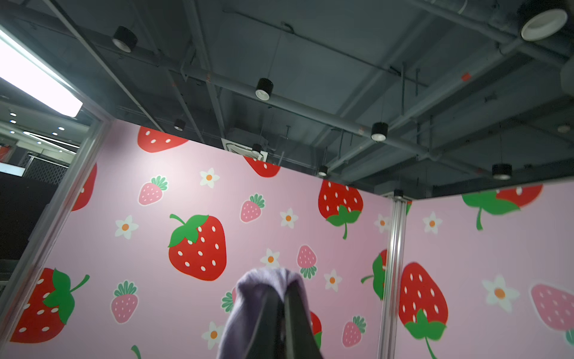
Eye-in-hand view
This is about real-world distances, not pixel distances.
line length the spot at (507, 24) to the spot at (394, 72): 58.0 inches
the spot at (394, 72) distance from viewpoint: 103.0 inches
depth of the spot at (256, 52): 110.8 inches
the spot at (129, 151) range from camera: 24.8 inches
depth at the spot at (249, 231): 25.2 inches
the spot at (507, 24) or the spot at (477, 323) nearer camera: the spot at (477, 323)
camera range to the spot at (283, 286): 3.3 inches
